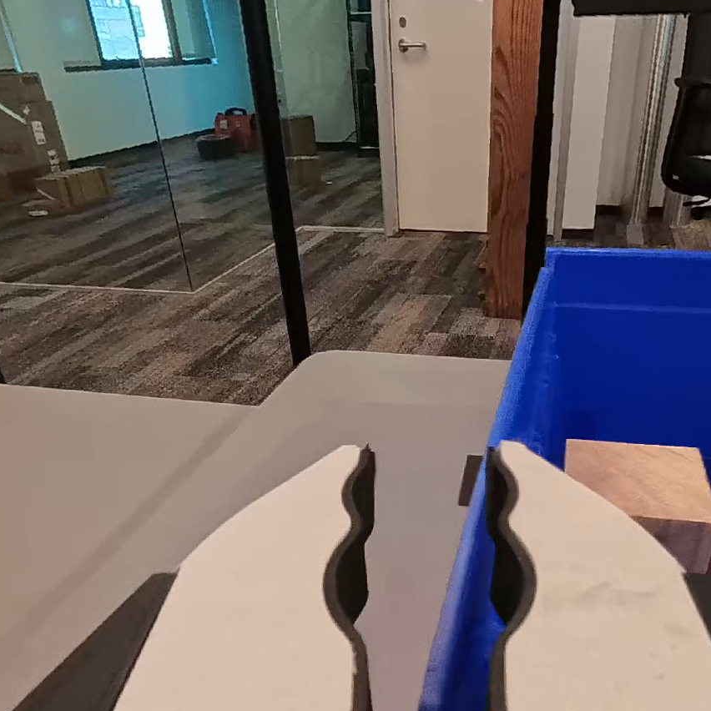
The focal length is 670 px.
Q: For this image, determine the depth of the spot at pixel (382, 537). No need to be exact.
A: About 29 centimetres.
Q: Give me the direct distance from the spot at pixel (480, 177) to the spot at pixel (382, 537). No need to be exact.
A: Best guess: 389 centimetres.
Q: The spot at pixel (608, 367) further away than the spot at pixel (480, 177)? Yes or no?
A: No.
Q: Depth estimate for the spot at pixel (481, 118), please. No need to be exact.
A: I'd say 387 centimetres.
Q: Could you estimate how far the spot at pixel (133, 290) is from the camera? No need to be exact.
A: The depth is 332 centimetres.
